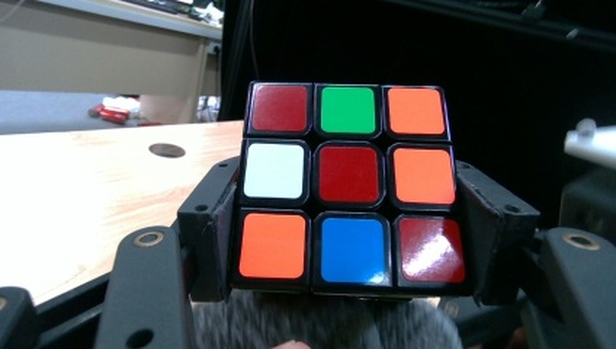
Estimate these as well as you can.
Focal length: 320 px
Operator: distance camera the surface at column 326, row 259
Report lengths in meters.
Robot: 0.081 m
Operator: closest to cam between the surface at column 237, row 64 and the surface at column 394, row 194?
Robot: the surface at column 394, row 194
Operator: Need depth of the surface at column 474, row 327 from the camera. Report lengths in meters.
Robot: 0.128 m
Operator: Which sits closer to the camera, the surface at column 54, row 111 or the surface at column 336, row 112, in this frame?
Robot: the surface at column 336, row 112
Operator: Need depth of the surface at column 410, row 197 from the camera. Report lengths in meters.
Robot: 0.086 m
